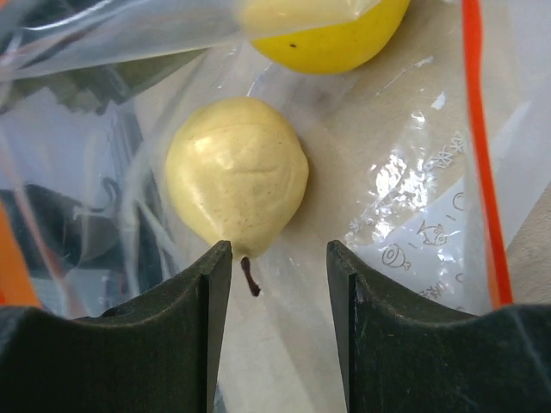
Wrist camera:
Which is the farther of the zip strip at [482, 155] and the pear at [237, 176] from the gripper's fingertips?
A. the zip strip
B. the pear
A.
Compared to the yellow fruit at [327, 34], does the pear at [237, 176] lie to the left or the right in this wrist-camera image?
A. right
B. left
B.
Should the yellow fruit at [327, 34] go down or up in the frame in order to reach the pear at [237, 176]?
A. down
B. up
A.
